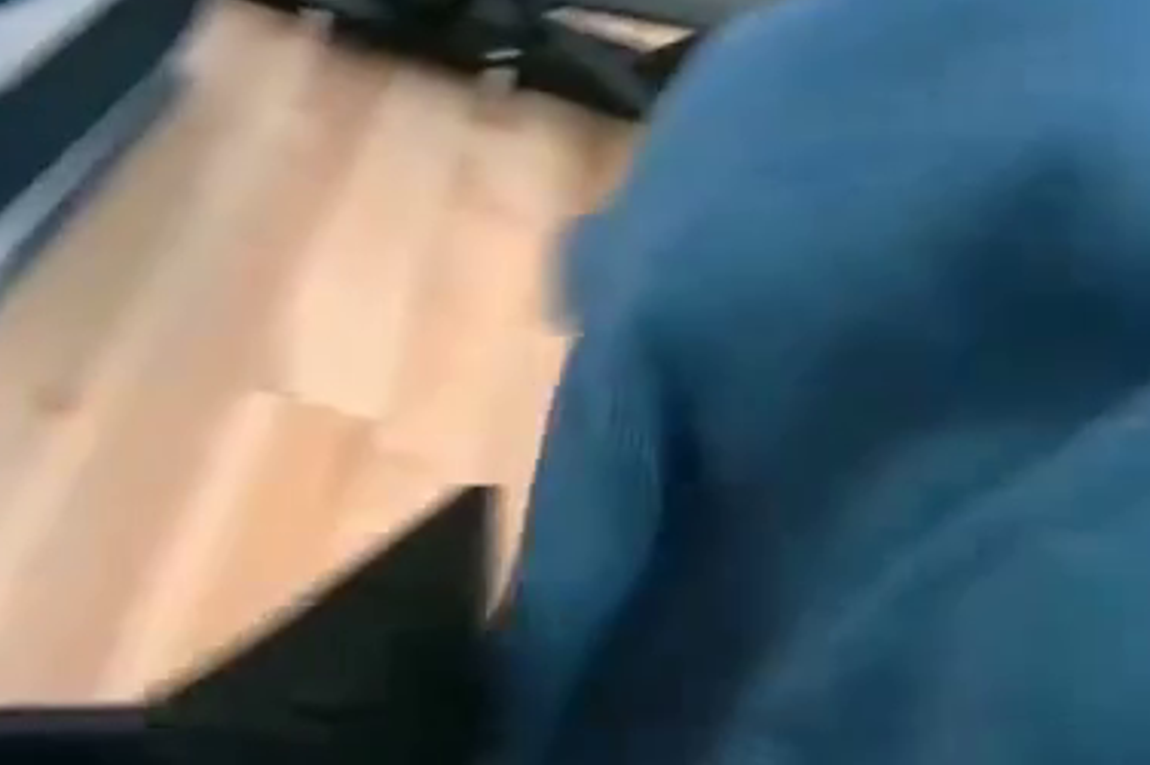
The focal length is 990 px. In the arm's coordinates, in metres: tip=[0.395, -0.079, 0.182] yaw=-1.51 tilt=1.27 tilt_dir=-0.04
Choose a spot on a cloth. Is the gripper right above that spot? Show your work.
Cloth: pixel (1013, 411)
Where the gripper would land: (682, 533)
Gap right in the picture ≈ 0.013 m
Gap up in the picture ≈ -0.016 m, after correcting for the viewing angle (in raw pixels, the point is above the landing spot)
Picture right, in the arm's axes = (cos(yaw), sin(yaw)) = (cos(-1.51), sin(-1.51)) = (0.061, -0.998)
Picture up, in the arm's axes = (-sin(yaw), cos(yaw)) = (0.998, 0.061)
Move = gap right × picture right + gap up × picture up = 0.013 × (0.061, -0.998) + (-0.016) × (0.998, 0.061) = (-0.015, -0.014) m
New position = tip + move = (0.395, -0.079) + (-0.015, -0.014) = (0.380, -0.093) m
Distance to move = √((-0.015)² + (-0.014)²) = 0.021 m
Lined up (within 0.02 m)? 0.021 ≥ 0.02, so no
